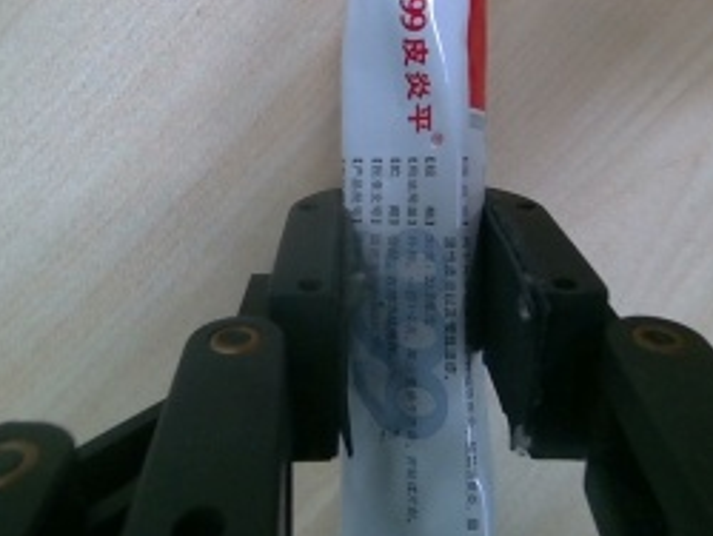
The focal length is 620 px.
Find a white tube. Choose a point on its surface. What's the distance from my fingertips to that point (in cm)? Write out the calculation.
Where the fingertips would meet: at (406, 243), depth ≈ 11.4 cm
White tube: at (414, 480), depth ≈ 9.3 cm
Forward = object depth - fingertip depth = 9.3 - 11.4 = -2.1 cm
Right of the fingertips ≈ 0.0 cm
Down from the fingertips ≈ 3.4 cm
Total distance = √(forward² + right² + down²) = √((-2.1)² + 0.0² + 3.4²) = 4.0 cm
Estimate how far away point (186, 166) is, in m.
0.122
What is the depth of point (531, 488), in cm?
14.9
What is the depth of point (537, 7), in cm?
12.9
